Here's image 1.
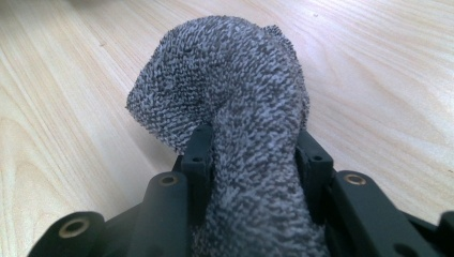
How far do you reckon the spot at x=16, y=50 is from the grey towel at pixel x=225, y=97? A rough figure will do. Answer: Approximately 21 cm
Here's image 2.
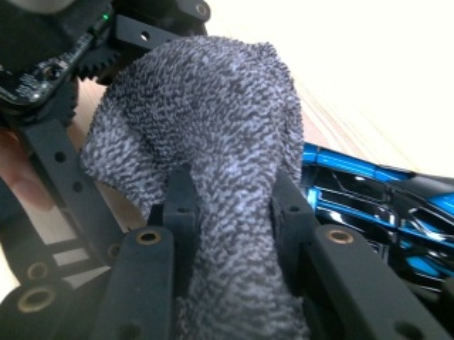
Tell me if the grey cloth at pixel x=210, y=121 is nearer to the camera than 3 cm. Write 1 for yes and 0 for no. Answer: 0
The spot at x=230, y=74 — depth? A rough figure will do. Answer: Approximately 8 cm
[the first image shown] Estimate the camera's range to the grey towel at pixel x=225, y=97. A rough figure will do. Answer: Approximately 9 cm
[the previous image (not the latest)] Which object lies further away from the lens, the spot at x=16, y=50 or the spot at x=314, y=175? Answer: The spot at x=16, y=50
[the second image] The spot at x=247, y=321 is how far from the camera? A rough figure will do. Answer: Approximately 6 cm
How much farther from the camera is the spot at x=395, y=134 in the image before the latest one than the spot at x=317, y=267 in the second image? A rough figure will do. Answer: 5 cm
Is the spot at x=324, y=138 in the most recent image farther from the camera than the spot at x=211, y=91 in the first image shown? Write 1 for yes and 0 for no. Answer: 1
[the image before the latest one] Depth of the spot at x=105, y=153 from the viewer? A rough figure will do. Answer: Approximately 13 cm
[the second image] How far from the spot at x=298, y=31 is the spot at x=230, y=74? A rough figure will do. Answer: Approximately 15 cm
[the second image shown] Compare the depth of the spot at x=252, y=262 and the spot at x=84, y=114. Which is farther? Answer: The spot at x=84, y=114
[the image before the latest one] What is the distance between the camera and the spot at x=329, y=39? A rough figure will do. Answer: Approximately 16 cm
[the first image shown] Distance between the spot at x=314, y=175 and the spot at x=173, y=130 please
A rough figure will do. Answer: Approximately 6 cm
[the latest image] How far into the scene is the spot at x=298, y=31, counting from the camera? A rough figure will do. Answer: Approximately 20 cm
